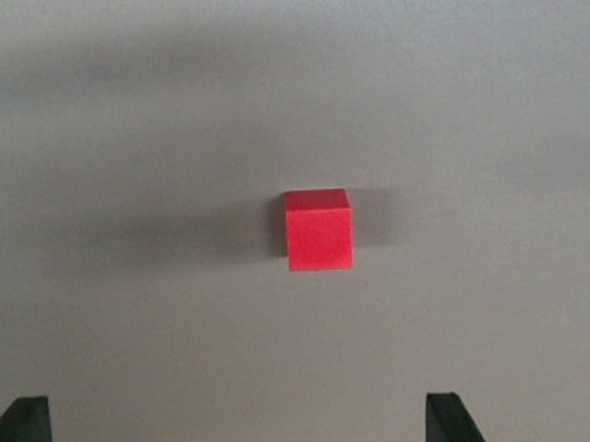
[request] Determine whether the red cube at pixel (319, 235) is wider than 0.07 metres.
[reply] no
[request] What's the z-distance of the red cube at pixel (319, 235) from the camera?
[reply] It's roughly 342 millimetres from the lens.
